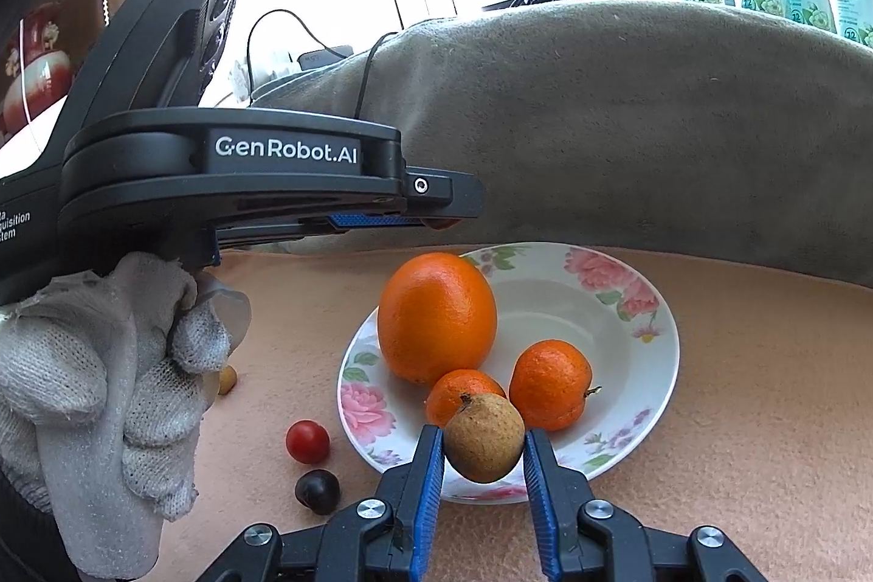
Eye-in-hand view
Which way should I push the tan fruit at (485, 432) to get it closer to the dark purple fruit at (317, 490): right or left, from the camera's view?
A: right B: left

B: left

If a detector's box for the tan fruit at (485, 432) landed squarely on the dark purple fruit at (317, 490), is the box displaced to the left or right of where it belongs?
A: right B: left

B: left

